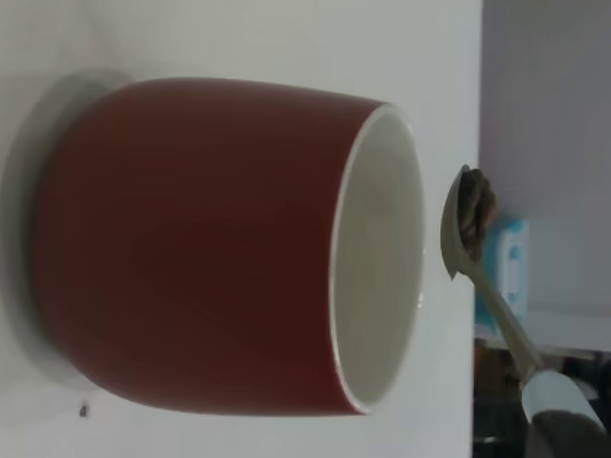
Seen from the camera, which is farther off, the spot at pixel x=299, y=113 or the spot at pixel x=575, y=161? the spot at pixel x=575, y=161
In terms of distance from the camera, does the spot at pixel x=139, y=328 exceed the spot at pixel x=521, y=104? No
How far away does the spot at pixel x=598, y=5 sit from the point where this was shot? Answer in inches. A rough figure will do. Roughly 54 inches from the viewpoint.
